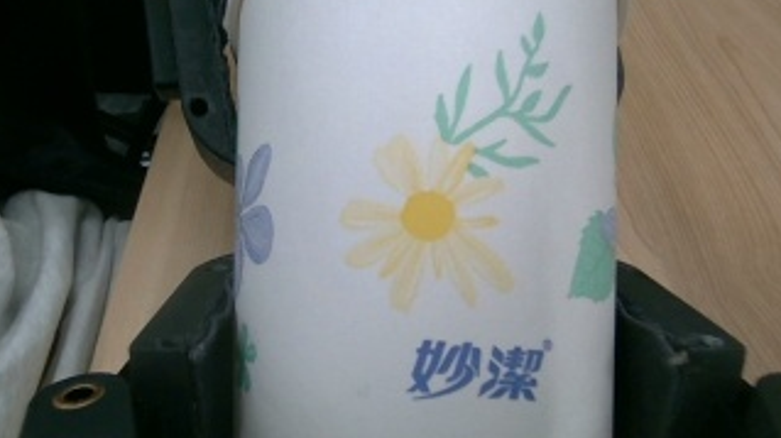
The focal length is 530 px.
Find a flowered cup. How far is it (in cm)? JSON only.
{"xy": [427, 74], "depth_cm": 6.5}
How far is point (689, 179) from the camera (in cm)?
25.3
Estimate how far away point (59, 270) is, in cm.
27.6
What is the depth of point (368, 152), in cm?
6.6
